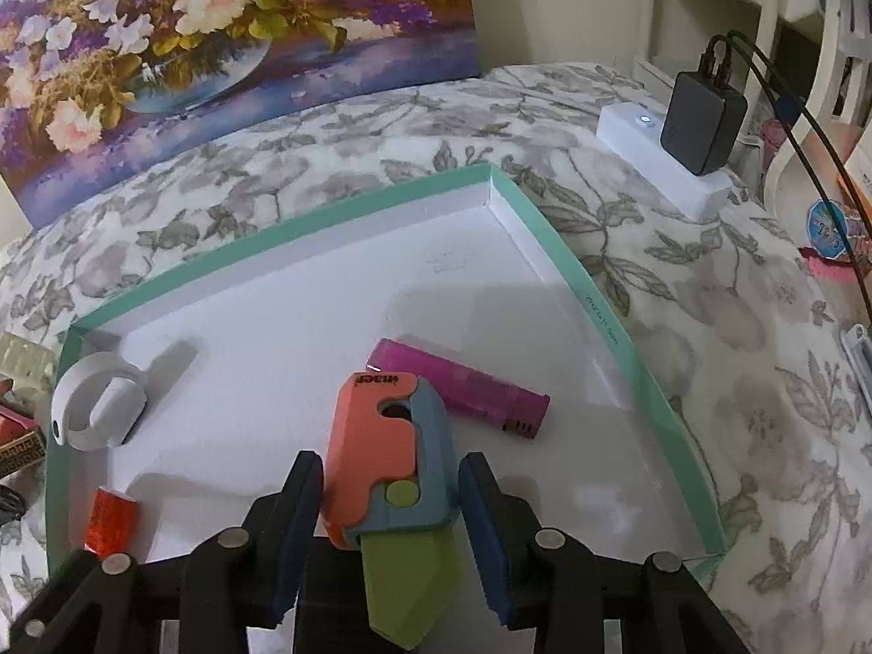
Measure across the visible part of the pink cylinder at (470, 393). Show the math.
Actual size ≈ 8.0 cm
Edges: (369, 355), (542, 420)
Apparent size = sqrt((542 - 369)^2 + (420 - 355)^2) = 185 px
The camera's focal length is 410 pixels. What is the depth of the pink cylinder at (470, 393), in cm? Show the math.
Distance from the camera = focal length * actual size / apparent size = 410 * 8.0 / 185 = 17.7 cm
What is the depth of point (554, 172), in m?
0.242
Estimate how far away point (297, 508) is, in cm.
9.1
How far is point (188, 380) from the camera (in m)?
0.202
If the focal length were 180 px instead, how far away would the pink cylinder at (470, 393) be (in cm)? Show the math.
Distance from the camera = focal length * actual size / apparent size = 180 * 8.0 / 185 = 7.8 cm
